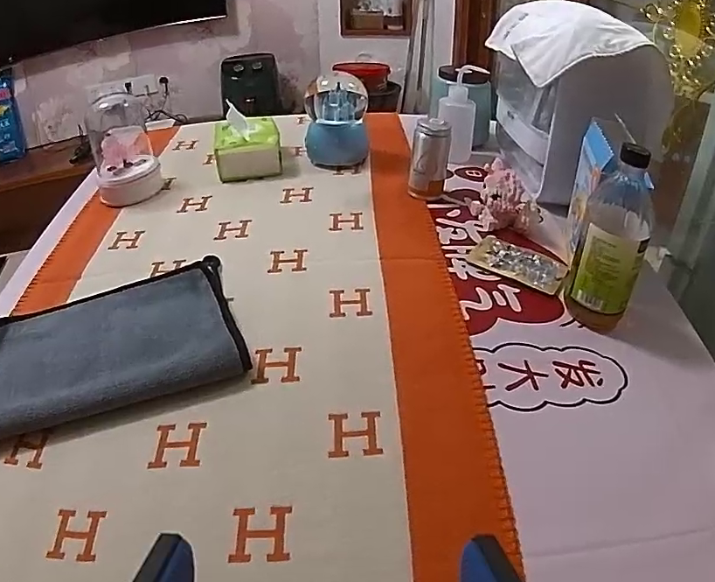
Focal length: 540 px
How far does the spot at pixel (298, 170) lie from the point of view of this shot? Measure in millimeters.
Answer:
840 mm.
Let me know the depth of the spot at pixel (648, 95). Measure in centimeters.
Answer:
61.2 cm.
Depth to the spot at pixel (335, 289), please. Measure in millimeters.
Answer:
582 mm.
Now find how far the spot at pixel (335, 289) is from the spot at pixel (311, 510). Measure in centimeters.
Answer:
27.0 cm.
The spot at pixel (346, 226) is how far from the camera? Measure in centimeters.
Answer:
69.3 cm.
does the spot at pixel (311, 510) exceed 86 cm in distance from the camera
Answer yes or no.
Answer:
No.
